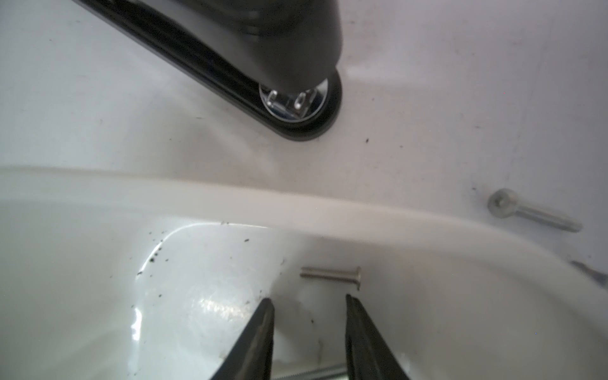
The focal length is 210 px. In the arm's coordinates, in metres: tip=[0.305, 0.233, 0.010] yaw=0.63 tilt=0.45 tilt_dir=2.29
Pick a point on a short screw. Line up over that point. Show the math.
Short screw: pixel (331, 272)
Where the gripper would land: (305, 307)
Offset right in the picture ≈ 0.011 m
Offset up in the picture ≈ 0.015 m
Picture right, in the arm's axes = (cos(yaw), sin(yaw)) = (cos(0.63), sin(0.63)) = (0.808, 0.589)
Picture up, in the arm's axes = (-sin(yaw), cos(yaw)) = (-0.589, 0.808)
Move = offset right × picture right + offset up × picture up = 0.011 × (0.808, 0.589) + 0.015 × (-0.589, 0.808) = (0.000, 0.019) m
Target = tip + move = (0.305, 0.233) + (0.000, 0.019) = (0.305, 0.252) m
Distance to move = √(0.000² + 0.019²) = 0.019 m
Lined up before moving (within 0.02 m)? 0.019 < 0.02, so yes
